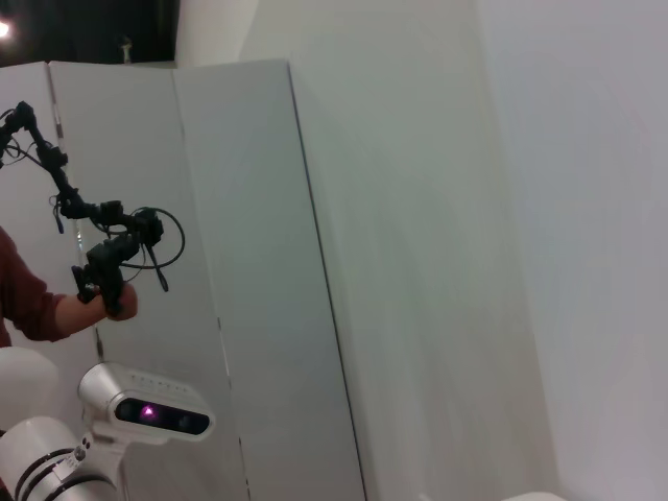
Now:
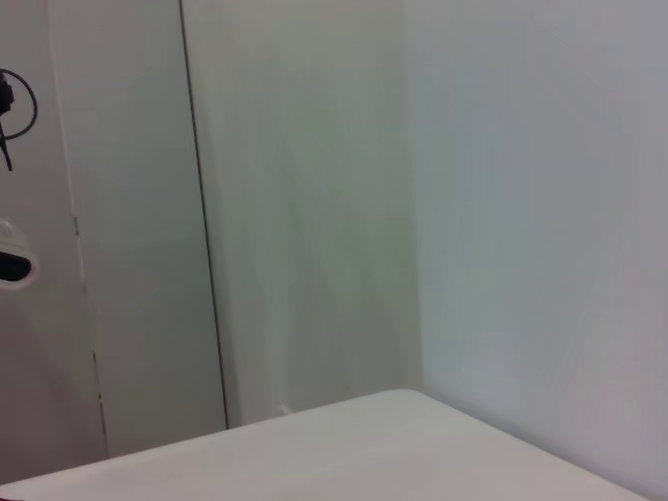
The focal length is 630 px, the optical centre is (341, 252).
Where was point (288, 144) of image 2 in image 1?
[406, 241]
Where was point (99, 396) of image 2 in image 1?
[247, 486]
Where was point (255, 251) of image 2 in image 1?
[382, 341]
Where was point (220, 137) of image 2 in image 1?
[343, 235]
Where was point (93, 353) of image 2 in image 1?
[240, 444]
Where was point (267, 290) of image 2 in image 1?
[397, 380]
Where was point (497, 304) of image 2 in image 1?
[624, 410]
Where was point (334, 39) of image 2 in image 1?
[442, 147]
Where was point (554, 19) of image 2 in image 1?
[645, 144]
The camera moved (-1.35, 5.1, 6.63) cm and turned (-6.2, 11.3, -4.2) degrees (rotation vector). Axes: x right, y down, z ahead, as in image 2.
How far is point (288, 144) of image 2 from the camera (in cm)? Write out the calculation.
In image 1: (406, 241)
Lens distortion: small
With the camera's turn undone = (406, 241) rotated by (6.2, -11.3, 4.2) degrees = (285, 173)
Parallax in y = 173 - 144 = 29 px
Pixels from centre = 173 - 252 = -79 px
Depth = (focal length * move down - pixels from centre * move ahead) / parallax = (630 * 5.1 - (-79) * 6.63) / 29 = (3213 - (-523.77)) / 29 = 3736.77 / 29 = 128.9 cm
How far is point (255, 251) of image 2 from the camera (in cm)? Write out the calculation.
In image 1: (382, 341)
Lens distortion: small
With the camera's turn undone = (382, 341) rotated by (6.2, -11.3, 4.2) degrees = (253, 271)
Parallax in y = 271 - 251 = 20 px
Pixels from centre = 271 - 252 = 19 px
Depth = (focal length * move down - pixels from centre * move ahead) / parallax = (630 * 5.1 - 19 * 6.63) / 20 = (3213 - 125.97) / 20 = 3087.03 / 20 = 154.4 cm
